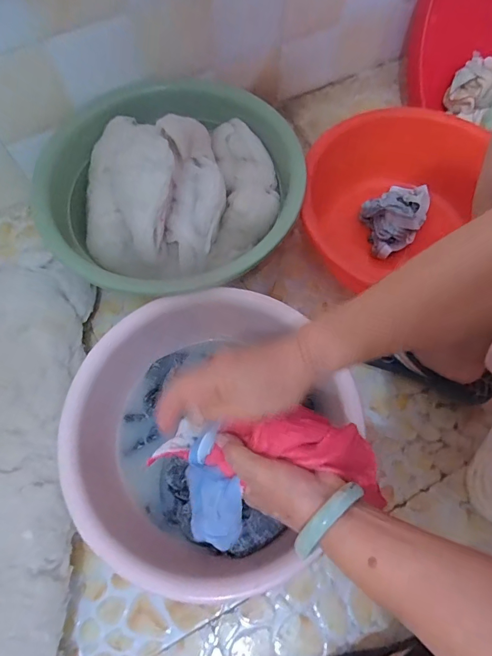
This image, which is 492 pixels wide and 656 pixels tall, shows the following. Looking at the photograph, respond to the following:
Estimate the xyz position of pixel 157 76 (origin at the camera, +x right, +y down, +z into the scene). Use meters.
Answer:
(-0.159, -0.454, 0.726)

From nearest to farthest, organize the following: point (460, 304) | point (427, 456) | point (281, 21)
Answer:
point (460, 304) → point (427, 456) → point (281, 21)

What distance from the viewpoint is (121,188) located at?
0.662 metres

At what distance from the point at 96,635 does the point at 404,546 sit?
20.20 inches

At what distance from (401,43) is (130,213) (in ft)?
2.726

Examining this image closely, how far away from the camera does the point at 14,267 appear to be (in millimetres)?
725

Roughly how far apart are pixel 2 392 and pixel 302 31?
955mm

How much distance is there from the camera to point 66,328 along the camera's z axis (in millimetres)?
686

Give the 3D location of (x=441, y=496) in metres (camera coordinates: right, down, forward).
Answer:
(0.310, 0.267, 0.637)

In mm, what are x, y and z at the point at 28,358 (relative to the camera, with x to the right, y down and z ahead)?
(-348, 49, 643)

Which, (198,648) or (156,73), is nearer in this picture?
(198,648)

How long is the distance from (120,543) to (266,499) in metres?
0.242

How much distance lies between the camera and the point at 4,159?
86.7cm

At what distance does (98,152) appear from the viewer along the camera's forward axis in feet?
2.362

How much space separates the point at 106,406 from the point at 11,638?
0.992 ft

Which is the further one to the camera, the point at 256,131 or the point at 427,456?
the point at 256,131

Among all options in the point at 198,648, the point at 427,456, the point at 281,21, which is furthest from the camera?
the point at 281,21

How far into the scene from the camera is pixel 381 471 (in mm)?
651

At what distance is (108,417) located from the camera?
0.628 meters

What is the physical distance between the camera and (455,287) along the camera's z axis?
301mm

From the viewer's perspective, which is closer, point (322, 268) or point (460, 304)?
point (460, 304)

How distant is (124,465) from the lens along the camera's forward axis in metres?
0.616

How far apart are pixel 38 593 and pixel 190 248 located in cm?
53.4
